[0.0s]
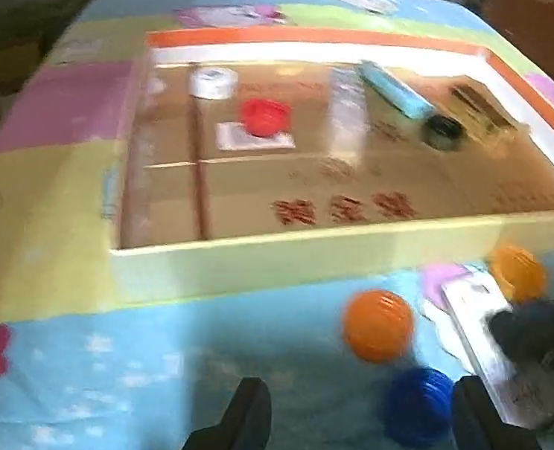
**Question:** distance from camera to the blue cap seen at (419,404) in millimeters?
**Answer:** Depth: 156 mm.

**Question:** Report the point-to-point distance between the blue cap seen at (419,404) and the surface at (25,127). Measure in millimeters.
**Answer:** Straight line: 298 mm.

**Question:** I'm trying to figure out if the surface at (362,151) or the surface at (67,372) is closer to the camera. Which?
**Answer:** The surface at (67,372) is nearer the lens.

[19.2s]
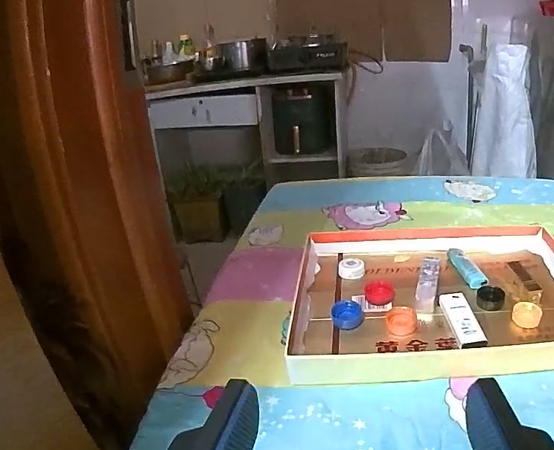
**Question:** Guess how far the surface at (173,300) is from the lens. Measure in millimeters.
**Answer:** Its depth is about 442 mm.

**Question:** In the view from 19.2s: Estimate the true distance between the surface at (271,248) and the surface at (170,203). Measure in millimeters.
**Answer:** approx 1601 mm

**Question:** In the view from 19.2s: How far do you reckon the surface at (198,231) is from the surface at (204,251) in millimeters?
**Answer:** Roughly 126 mm.

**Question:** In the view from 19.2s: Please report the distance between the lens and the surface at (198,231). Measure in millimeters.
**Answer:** The surface at (198,231) sits about 2149 mm away.

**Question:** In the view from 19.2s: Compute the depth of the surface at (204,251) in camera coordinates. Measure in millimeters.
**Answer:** I'd say 2071 mm.

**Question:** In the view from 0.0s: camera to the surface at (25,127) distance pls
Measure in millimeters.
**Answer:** 282 mm from the camera.

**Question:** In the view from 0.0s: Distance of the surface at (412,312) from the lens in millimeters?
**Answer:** It's 185 mm away.

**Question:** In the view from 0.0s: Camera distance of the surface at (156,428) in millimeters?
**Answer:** Estimated at 151 mm.

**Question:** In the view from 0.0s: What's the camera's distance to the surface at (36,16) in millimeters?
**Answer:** It's about 1545 mm away.

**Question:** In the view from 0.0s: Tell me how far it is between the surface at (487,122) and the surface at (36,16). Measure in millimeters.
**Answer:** ~1876 mm

